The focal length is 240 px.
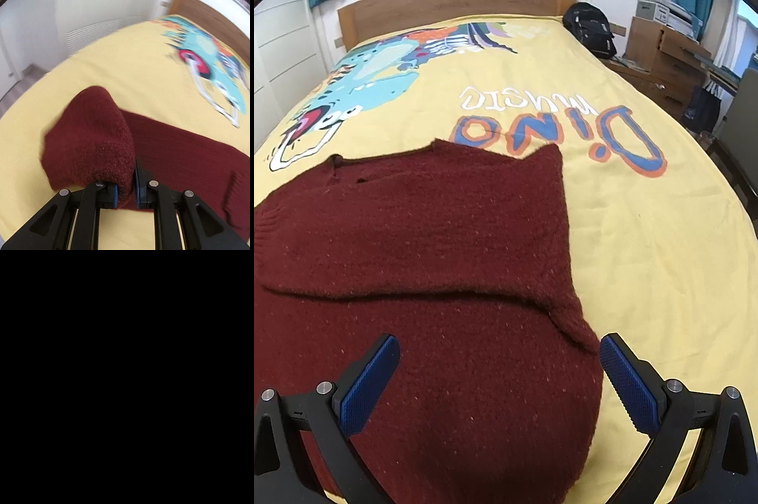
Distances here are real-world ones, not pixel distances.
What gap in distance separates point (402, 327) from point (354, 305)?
61 mm

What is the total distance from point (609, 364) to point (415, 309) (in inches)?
6.53

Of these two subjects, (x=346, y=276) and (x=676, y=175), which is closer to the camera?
(x=346, y=276)

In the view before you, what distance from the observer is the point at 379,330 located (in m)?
0.188

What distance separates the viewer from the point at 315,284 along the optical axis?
207 millimetres

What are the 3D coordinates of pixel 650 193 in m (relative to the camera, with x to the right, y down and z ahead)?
(0.198, -0.082, 0.281)

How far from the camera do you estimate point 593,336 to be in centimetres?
18.5

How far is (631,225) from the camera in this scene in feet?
0.828

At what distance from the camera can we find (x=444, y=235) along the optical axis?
235 millimetres

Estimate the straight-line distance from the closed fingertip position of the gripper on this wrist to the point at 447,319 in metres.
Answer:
0.086

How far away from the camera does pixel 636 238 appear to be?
24.4 cm

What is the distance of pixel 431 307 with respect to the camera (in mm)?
201

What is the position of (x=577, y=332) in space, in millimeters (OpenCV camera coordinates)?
(60, 65, 185)

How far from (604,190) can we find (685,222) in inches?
5.01

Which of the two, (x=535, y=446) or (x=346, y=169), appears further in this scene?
(x=346, y=169)

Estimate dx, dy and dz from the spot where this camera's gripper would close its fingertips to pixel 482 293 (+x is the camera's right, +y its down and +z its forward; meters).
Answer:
(-0.020, -0.008, 0.080)

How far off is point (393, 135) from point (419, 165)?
0.128 metres

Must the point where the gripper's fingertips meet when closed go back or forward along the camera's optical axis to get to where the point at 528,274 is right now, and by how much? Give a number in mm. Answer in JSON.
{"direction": "forward", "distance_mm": 75}

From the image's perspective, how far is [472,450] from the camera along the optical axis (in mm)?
140

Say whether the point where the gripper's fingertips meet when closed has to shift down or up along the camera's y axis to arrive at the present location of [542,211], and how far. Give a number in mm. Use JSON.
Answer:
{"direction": "up", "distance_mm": 84}

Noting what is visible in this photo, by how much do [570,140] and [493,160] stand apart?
0.436 ft

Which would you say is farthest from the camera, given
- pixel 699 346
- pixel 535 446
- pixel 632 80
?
pixel 632 80

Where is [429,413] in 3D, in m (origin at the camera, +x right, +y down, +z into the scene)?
(-0.062, 0.130, 0.155)

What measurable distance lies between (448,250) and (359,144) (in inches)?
12.02

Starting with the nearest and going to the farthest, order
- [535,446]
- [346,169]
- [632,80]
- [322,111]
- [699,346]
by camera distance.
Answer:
[535,446] → [699,346] → [346,169] → [322,111] → [632,80]

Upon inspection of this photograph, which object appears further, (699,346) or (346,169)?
(346,169)

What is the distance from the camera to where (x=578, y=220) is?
253 mm
